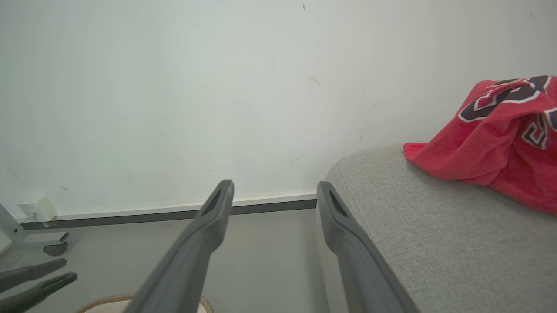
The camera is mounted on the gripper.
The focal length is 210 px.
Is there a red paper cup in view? No.
Depth ordering question: pixel (222, 74) in front of pixel (40, 134) relative to the camera? Yes.
Checking: how far is the seat near (435, 243) from my camera right now, in m? Leave out the unit. 0.207
